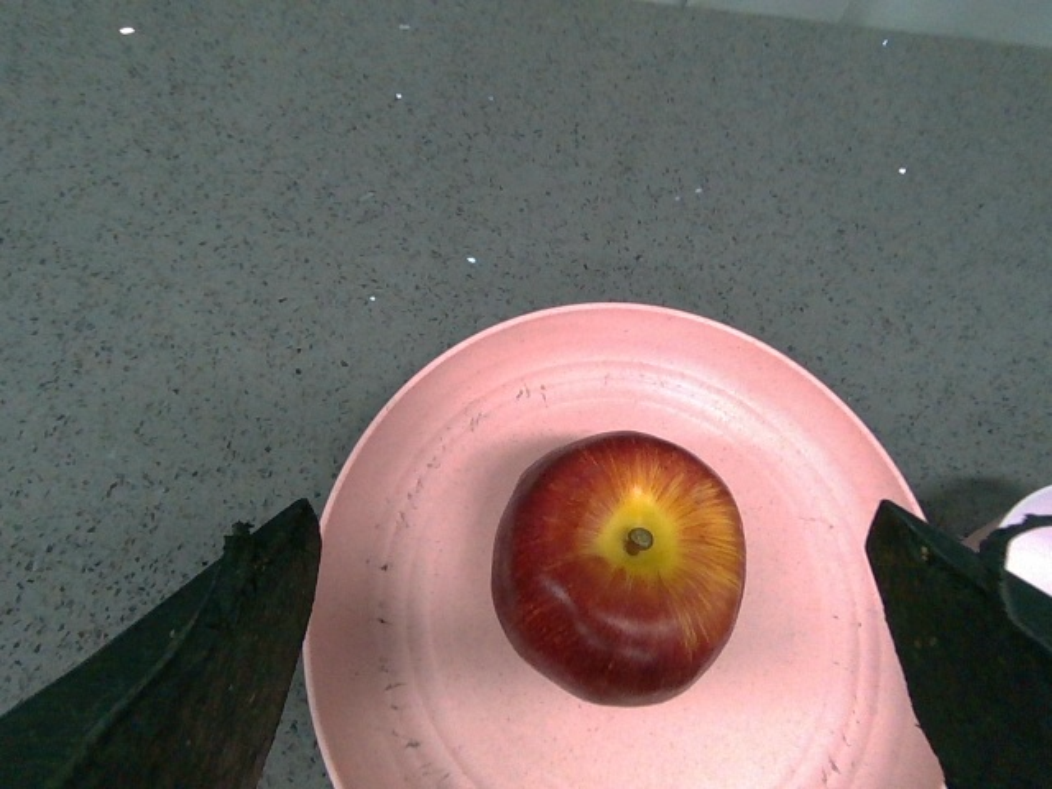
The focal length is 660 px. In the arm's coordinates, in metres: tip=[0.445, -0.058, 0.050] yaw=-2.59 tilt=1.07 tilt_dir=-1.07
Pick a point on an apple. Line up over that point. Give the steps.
Apple: pixel (618, 546)
Where the gripper would land: (525, 638)
Offset right in the picture ≈ 0.023 m
Offset up in the picture ≈ 0.022 m
Picture right, in the arm's axes = (cos(yaw), sin(yaw)) = (cos(-2.59), sin(-2.59)) = (-0.852, -0.524)
Picture up, in the arm's axes = (-sin(yaw), cos(yaw)) = (0.524, -0.852)
Move = offset right × picture right + offset up × picture up = 0.023 × (-0.852, -0.524) + 0.022 × (0.524, -0.852) = (-0.008, -0.031) m
New position = tip + move = (0.445, -0.058) + (-0.008, -0.031) = (0.437, -0.089) m
Length of the move = √((-0.008)² + (-0.031)²) = 0.032 m
Lined up before moving (within 0.02 m)? 0.032 ≥ 0.02, so no
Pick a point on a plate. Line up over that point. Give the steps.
Plate: pixel (424, 699)
Where the gripper would land: (525, 638)
Offset right in the picture ≈ -0.027 m
Offset up in the picture ≈ -0.009 m
Picture right, in the arm's axes = (cos(yaw), sin(yaw)) = (cos(-2.59), sin(-2.59)) = (-0.852, -0.524)
Picture up, in the arm's axes = (-sin(yaw), cos(yaw)) = (0.524, -0.852)
Move = offset right × picture right + offset up × picture up = -0.027 × (-0.852, -0.524) + (-0.009) × (0.524, -0.852) = (0.018, 0.022) m
New position = tip + move = (0.445, -0.058) + (0.018, 0.022) = (0.463, -0.036) m
Length of the move = √(0.018² + 0.022²) = 0.028 m
Lined up before moving (within 0.02 m)? 0.028 ≥ 0.02, so no
